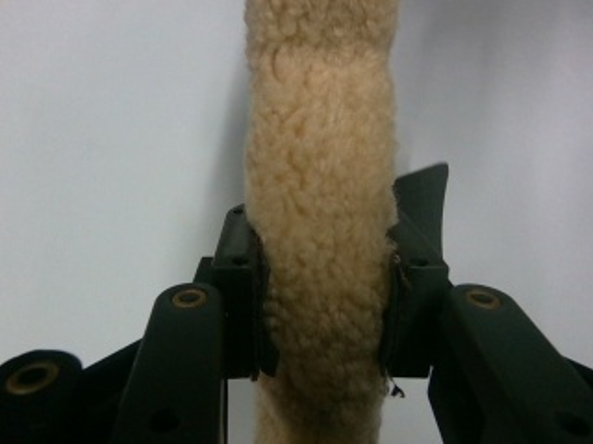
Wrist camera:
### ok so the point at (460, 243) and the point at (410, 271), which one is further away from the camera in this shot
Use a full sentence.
For the point at (460, 243) versus the point at (410, 271), the deeper object is the point at (460, 243).

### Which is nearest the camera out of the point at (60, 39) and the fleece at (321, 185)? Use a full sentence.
Of the point at (60, 39) and the fleece at (321, 185), the one in front from the camera's view is the fleece at (321, 185).

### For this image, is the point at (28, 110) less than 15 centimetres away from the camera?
No

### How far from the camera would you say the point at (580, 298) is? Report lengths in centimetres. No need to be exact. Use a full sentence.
The distance between the lens and the point at (580, 298) is 20 centimetres.

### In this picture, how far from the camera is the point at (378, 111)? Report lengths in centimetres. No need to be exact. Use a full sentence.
The range from the camera to the point at (378, 111) is 8 centimetres.

